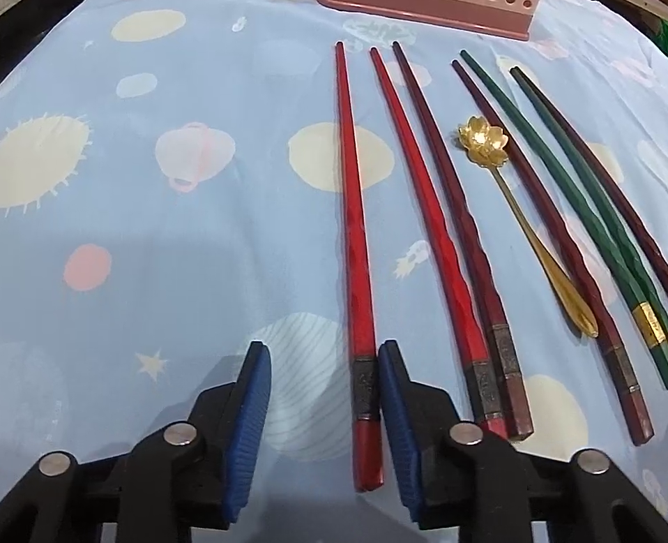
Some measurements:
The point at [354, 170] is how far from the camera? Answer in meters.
0.176
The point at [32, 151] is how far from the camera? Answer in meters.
0.164
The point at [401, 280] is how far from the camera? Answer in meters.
0.151
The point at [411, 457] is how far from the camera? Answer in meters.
0.076
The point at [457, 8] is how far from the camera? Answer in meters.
0.278
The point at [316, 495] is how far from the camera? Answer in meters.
0.108
